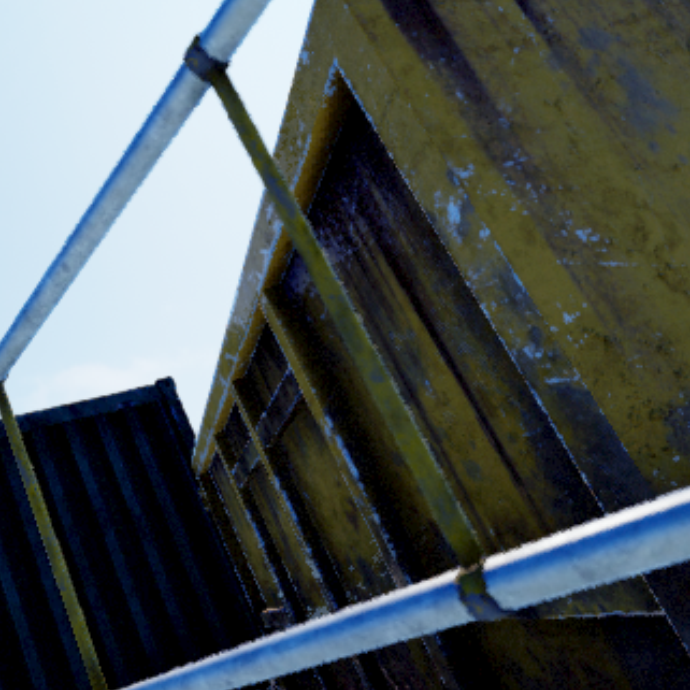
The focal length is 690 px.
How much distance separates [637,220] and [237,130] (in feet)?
2.37

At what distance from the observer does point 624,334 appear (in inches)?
40.2

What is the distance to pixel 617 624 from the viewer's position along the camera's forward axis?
1209 mm

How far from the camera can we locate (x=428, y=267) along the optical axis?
1.33 metres

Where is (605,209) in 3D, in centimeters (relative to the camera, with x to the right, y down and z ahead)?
(37, -20, 110)

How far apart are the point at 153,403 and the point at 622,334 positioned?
4856 millimetres

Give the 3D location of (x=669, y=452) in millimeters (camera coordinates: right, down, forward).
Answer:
(402, 140, 965)

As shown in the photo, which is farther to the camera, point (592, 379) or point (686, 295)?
point (686, 295)

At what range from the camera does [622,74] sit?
1.23m

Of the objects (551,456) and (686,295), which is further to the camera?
(551,456)

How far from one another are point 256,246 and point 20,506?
138 inches

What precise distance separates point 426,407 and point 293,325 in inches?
23.4

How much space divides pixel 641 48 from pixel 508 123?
317 millimetres

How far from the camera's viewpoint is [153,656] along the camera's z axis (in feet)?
14.7

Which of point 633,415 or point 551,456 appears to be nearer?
point 633,415

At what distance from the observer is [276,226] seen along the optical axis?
67.5 inches

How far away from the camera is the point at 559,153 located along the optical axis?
1123 mm

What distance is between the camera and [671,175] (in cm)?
116

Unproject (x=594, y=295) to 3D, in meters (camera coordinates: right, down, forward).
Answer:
(0.33, -0.07, 1.03)

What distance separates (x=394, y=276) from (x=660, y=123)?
509mm

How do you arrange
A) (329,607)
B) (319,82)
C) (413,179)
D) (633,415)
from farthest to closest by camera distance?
(329,607)
(319,82)
(413,179)
(633,415)

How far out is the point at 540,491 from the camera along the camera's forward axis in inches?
49.8

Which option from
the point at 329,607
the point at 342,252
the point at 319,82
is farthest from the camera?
the point at 329,607
